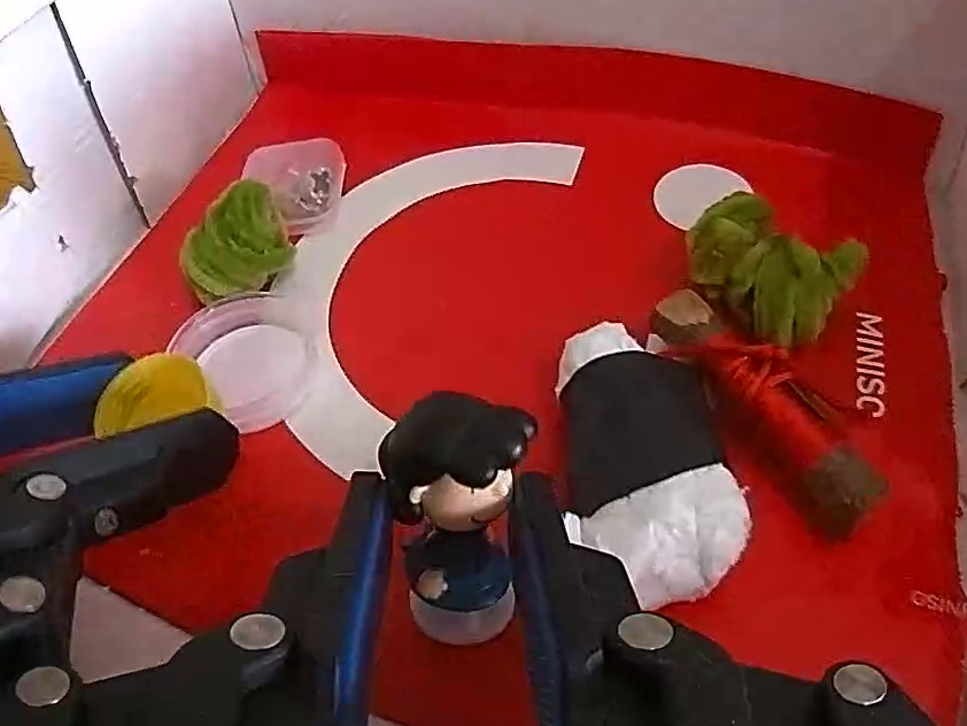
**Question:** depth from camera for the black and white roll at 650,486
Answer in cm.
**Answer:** About 12.7 centimetres

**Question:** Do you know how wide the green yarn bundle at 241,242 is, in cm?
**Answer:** About 3.3 centimetres

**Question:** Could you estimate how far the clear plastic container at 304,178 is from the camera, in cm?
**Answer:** About 21.7 centimetres

